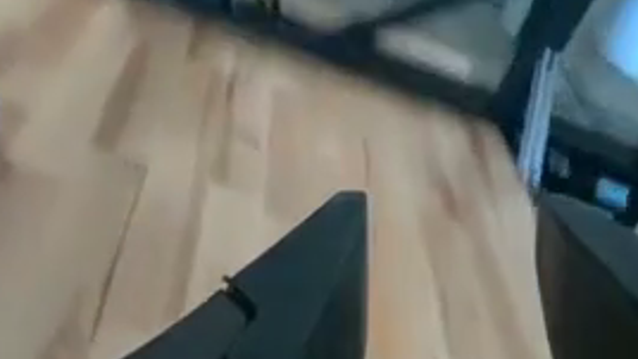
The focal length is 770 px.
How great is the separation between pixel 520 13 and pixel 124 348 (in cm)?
57.6

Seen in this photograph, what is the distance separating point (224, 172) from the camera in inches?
23.33

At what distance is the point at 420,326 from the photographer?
1.752ft

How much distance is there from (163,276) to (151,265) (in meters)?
0.011

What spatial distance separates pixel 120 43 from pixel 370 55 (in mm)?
278

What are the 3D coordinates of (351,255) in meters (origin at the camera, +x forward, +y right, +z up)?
(0.086, 0.004, -0.008)

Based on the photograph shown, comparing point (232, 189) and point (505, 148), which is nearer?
point (232, 189)

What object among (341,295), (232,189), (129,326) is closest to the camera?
(341,295)

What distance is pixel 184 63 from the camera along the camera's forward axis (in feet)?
2.305

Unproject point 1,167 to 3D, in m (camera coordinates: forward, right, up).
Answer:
(0.503, -0.198, 0.009)

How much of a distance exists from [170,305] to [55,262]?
68 mm

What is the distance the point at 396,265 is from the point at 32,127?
0.276 m

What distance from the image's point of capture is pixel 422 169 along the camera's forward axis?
2.350 feet

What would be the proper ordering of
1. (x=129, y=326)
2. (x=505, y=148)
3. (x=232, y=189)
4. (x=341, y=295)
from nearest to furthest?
1. (x=341, y=295)
2. (x=129, y=326)
3. (x=232, y=189)
4. (x=505, y=148)

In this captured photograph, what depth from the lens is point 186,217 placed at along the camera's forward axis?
535 mm

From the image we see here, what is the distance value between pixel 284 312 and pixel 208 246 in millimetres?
453

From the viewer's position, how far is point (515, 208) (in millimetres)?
728

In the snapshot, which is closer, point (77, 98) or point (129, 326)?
point (129, 326)

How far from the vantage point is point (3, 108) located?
550 mm

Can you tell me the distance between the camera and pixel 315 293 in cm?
7.5

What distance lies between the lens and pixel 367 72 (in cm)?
83.3

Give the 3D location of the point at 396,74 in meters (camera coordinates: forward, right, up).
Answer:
(0.838, 0.086, 0.116)

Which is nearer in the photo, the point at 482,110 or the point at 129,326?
the point at 129,326
